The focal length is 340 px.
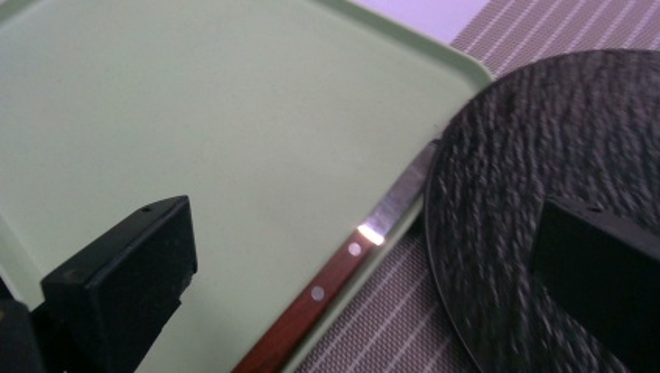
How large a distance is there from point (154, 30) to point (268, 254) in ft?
0.690

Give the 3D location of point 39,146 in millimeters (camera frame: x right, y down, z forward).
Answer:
(-197, -27, 229)

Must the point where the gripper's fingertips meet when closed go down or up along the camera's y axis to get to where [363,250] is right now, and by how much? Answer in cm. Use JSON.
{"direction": "down", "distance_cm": 2.6}

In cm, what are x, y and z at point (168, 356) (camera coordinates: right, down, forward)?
(-7.9, 8.4, 16.5)

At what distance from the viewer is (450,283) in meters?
0.145

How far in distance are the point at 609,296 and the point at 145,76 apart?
0.281m

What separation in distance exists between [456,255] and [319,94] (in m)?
0.132

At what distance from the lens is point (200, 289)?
17.7 centimetres

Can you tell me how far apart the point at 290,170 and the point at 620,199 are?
0.556ft

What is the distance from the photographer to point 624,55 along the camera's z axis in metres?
0.182

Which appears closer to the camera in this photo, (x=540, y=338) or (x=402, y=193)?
(x=540, y=338)

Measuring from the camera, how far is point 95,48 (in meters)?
0.265

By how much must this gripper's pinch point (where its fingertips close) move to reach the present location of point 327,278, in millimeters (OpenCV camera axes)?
(-10, 40, 56)

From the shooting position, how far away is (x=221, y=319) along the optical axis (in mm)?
170

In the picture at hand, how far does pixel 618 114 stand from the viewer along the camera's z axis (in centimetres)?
17.7

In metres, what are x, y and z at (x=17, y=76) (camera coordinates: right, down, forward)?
(-0.240, -0.084, 0.260)

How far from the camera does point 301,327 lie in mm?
159

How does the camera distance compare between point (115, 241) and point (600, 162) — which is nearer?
point (115, 241)

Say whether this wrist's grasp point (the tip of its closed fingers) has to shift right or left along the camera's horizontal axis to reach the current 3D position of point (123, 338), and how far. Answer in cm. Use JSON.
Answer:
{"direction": "left", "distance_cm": 4.8}

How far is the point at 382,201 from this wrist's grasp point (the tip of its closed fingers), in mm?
75

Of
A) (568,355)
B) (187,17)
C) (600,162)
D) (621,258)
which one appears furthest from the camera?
(187,17)

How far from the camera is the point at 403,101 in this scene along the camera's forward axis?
0.695 ft

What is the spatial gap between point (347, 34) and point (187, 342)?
8.54 inches

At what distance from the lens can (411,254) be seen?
0.175 metres

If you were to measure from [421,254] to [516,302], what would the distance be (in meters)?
0.047

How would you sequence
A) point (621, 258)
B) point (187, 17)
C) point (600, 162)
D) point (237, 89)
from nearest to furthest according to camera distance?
point (621, 258) → point (600, 162) → point (237, 89) → point (187, 17)

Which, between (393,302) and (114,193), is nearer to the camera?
(393,302)
